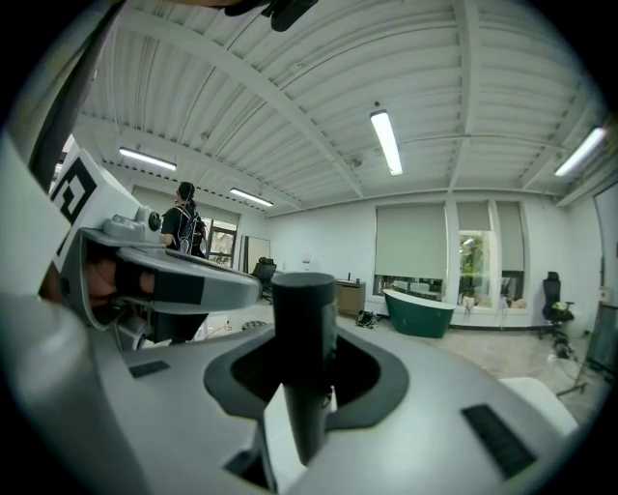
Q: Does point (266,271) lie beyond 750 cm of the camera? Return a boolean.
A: False
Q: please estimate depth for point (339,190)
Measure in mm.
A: 3399 mm.
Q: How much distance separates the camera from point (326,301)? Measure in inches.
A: 3.6 in.
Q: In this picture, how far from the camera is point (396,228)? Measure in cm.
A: 294.3 cm.
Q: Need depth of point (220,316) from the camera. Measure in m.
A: 2.144 m.
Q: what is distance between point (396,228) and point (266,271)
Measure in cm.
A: 336.5 cm.
